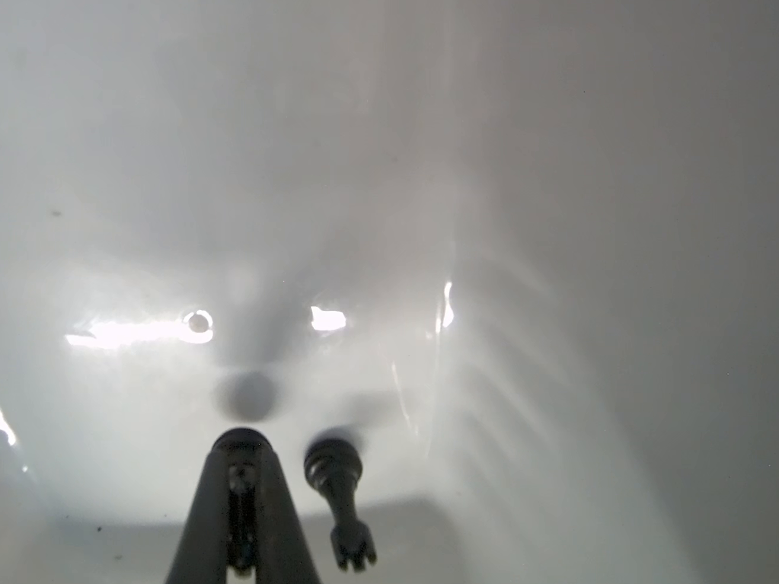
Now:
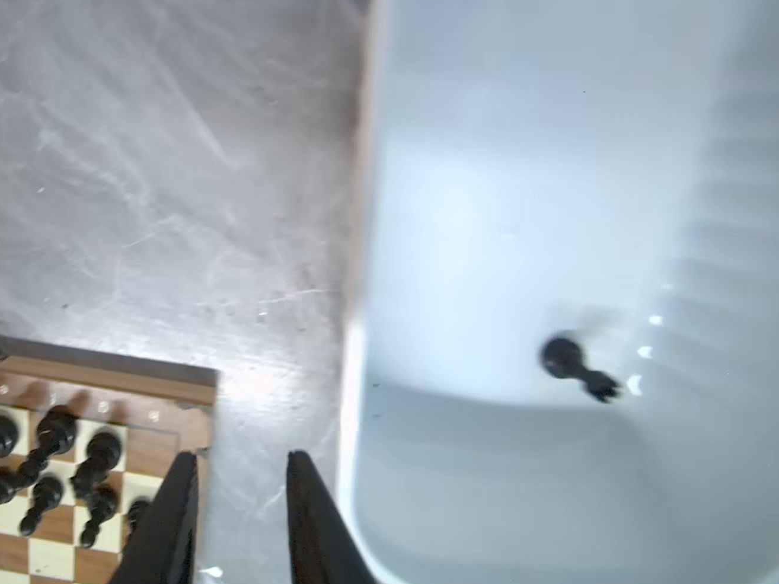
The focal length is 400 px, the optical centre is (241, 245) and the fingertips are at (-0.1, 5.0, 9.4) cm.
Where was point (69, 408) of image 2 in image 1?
out of view
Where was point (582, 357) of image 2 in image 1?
[353, 481]
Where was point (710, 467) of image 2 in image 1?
out of view
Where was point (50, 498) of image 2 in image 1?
out of view
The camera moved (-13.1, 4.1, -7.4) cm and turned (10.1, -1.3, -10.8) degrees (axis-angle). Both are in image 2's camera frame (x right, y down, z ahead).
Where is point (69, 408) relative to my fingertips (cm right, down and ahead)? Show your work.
In image 1: out of view, so can't triangulate
Depth by eye: about 19.9 cm
Right of the camera: about -8.6 cm
Down from the camera: about 7.6 cm
Offset = (right, down, depth) - fingertips = (-8.6, 7.6, 19.9) - (-0.1, 5.0, 9.4) = (-8.5, 2.6, 10.5) cm
Between the fingers? no
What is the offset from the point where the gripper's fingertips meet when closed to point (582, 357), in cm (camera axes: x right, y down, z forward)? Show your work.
In image 1: (353, 481)
Lens distortion: small
With the camera's turn undone = (353, 481) rotated by (-10.1, 1.3, 10.8) degrees = (319, 611)
Parallax in x = 319 - 582 = -263 px
Pixels from centre = 319 - 241 = 78 px
Depth = (focal length * move right - pixels from centre * move ahead) / parallax = (400 * (-13.1) - 78 * (-7.4)) / (-263) = (-5240 - (-577.2)) / (-263) = -4662.8 / (-263) = 17.7 cm
Right of the camera: about 15.1 cm
Down from the camera: about 4.7 cm
Offset = (right, down, depth) - fingertips = (15.1, 4.7, 17.7) - (-0.1, 5.0, 9.4) = (15.2, -0.3, 8.3) cm
Between the fingers? no
